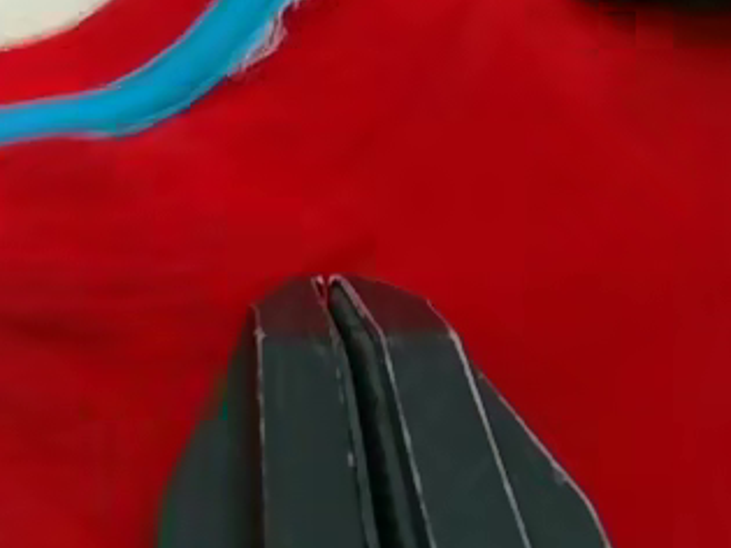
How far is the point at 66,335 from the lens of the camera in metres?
0.095

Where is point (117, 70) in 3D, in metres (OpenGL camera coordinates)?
(-0.037, 0.030, -0.132)

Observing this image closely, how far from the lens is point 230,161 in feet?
0.385

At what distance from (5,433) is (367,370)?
0.039 metres

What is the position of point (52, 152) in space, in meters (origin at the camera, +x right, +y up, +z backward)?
(-0.040, 0.015, -0.111)

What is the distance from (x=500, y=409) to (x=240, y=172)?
0.187 feet

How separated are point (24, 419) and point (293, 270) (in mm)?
35

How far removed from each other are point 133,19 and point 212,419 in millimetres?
97

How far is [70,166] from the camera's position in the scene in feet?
0.361

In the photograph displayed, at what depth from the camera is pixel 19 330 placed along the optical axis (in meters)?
0.094

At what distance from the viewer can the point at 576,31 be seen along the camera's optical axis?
137 mm

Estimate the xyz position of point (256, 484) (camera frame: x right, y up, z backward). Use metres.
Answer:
(-0.008, -0.014, -0.063)

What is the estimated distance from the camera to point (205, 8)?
0.456ft

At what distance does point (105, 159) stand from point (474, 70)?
0.173 feet

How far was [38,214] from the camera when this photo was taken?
4.07 inches

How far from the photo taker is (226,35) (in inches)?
5.26

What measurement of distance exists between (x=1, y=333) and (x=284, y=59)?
0.061m

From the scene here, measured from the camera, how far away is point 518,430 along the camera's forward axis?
0.228ft
